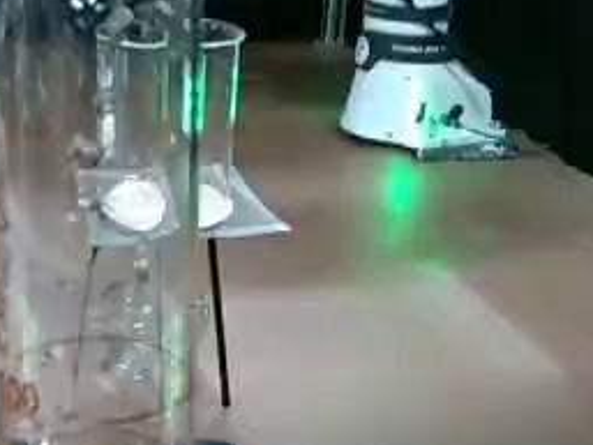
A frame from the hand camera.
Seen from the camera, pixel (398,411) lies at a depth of 64 cm.
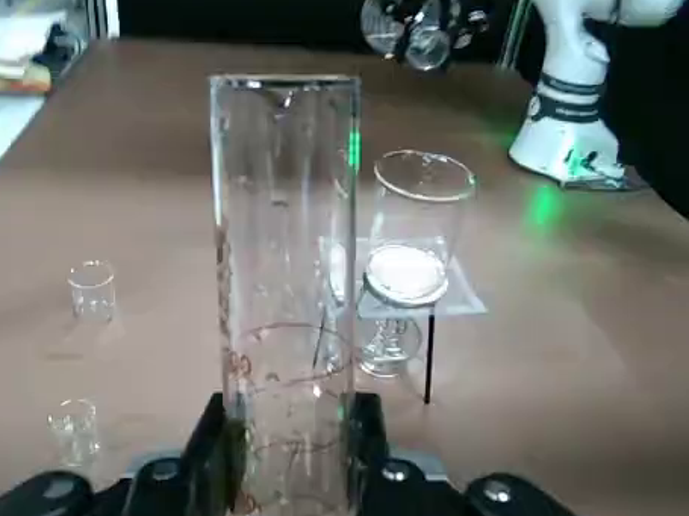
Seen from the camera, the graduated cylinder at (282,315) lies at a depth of 11 cm.
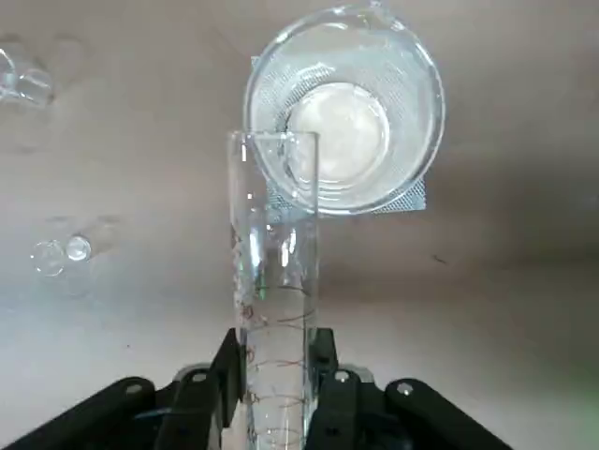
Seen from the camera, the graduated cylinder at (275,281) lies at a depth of 12 cm.
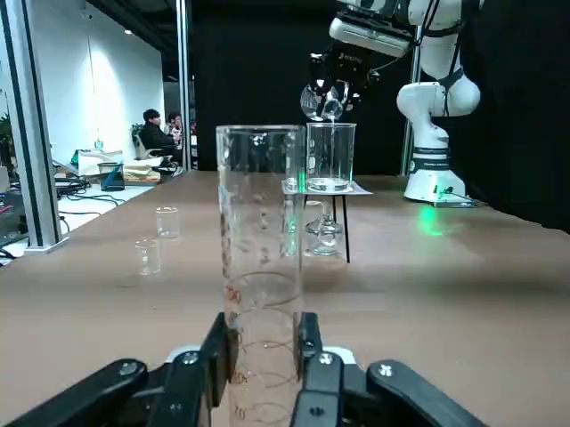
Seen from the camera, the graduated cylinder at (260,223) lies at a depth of 12 cm.
